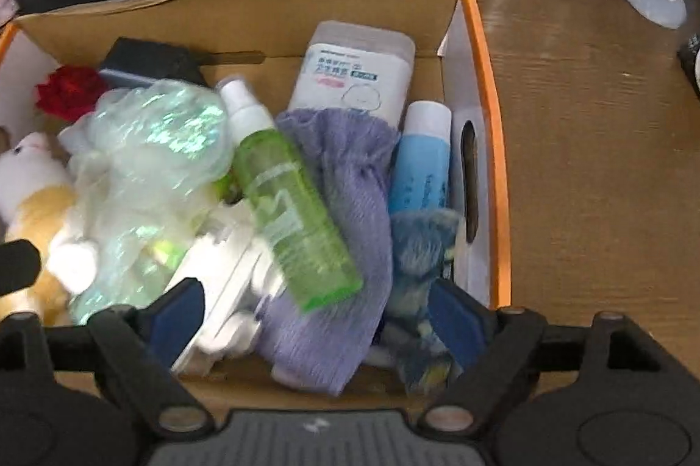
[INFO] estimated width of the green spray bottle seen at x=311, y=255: 1 in
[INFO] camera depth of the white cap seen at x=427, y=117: 10 in
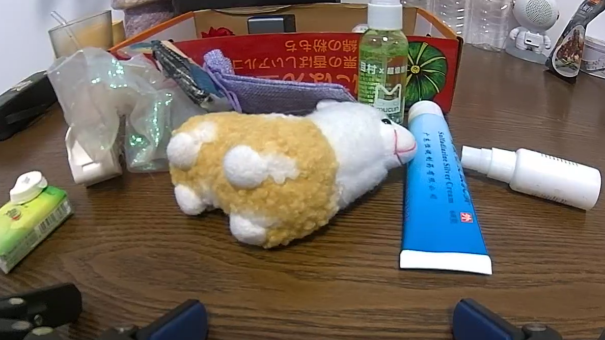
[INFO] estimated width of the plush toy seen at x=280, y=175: 2 in
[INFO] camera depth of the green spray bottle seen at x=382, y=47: 8 in
